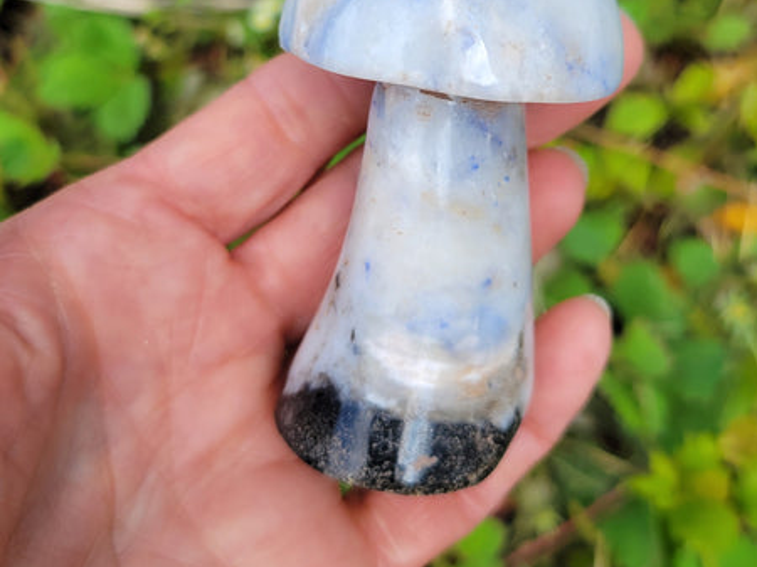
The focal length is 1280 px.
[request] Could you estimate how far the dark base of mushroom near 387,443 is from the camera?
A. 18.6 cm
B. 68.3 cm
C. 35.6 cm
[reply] A
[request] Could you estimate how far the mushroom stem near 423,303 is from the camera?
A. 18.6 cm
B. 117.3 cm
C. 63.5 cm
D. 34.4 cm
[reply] A
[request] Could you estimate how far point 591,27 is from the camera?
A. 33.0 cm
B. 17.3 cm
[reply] B
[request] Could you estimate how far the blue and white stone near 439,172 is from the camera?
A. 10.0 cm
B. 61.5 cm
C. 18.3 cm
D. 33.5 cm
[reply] C
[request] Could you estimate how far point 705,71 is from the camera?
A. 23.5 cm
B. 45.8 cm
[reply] A
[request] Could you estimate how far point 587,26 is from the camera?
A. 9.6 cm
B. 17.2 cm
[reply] B
